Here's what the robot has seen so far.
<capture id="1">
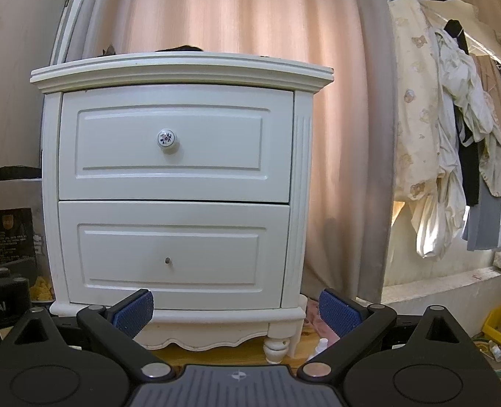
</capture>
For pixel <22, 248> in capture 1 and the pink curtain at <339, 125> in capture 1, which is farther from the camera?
The pink curtain at <339, 125> in capture 1.
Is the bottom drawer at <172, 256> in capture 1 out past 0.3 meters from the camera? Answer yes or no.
Yes.
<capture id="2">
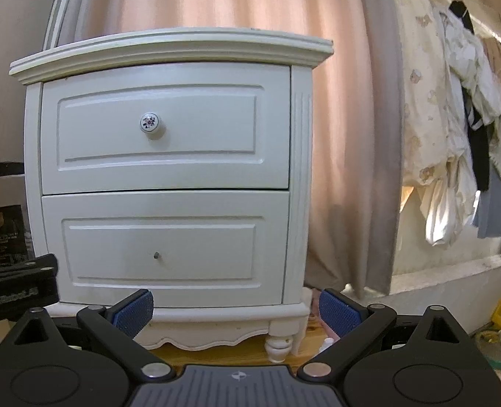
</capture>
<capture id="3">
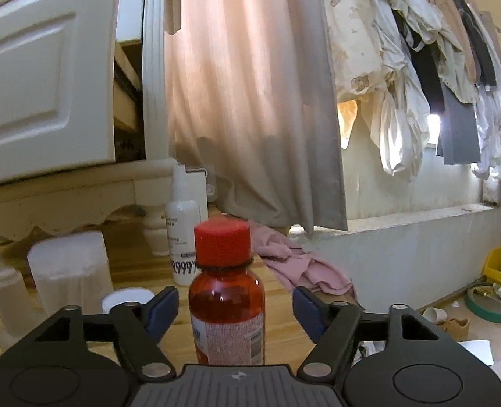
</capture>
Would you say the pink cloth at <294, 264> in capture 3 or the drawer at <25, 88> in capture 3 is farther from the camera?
The pink cloth.
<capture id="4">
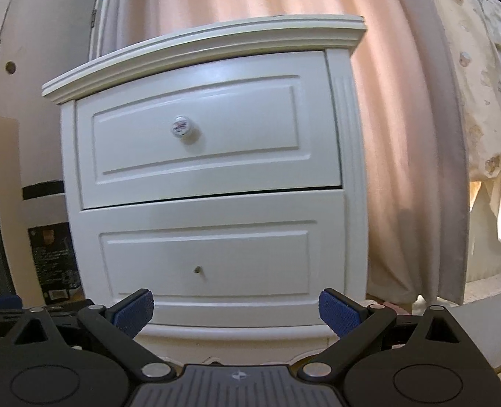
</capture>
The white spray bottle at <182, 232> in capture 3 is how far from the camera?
0.282 meters.
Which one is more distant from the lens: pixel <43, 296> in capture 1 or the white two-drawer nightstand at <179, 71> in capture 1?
Pixel <43, 296> in capture 1.
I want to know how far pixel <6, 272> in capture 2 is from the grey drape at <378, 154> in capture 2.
1.007 meters.
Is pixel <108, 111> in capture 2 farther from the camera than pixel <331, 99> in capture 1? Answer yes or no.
No.
